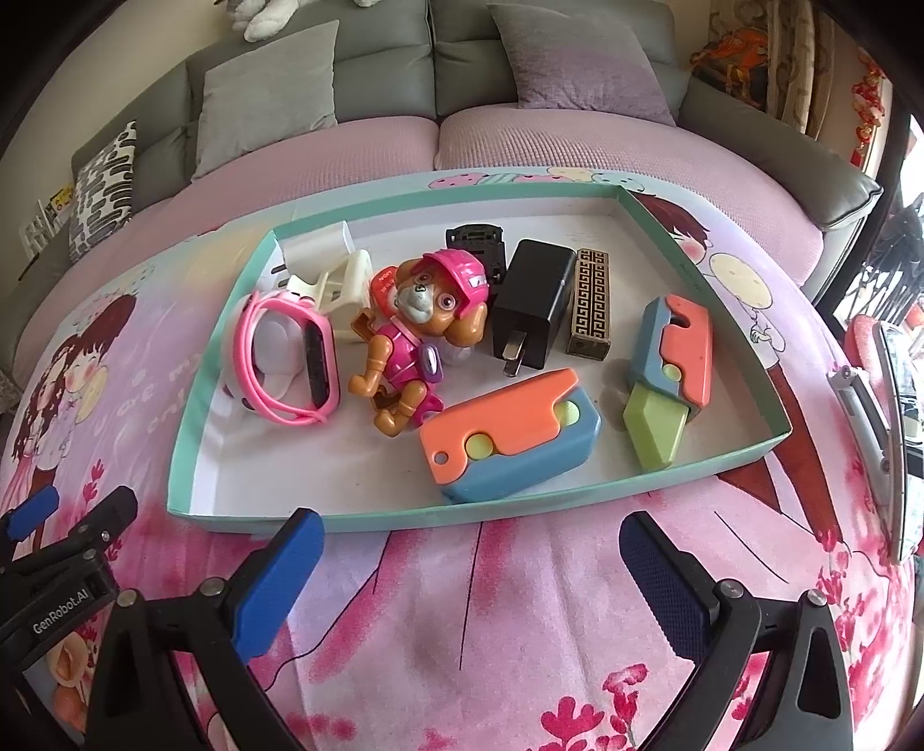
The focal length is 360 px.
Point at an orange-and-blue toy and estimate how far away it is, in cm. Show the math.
Pixel: (502, 442)
Edge pixels: (430, 468), (596, 409)
Size in pixels = sqrt((596 - 430)^2 + (468 - 409)^2) = 176 px
Physical size: about 6.8 cm
Depth = focal length * physical size / size in pixels = 360 * 6.8 / 176 = 13.9 cm
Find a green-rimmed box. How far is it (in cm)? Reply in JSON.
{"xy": [242, 473], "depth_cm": 15.3}
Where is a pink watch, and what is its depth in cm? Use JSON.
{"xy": [300, 308], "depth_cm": 14.5}
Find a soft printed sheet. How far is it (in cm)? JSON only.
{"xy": [514, 632], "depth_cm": 11.3}
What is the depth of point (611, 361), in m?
0.17
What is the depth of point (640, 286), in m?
0.20
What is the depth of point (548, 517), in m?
0.14
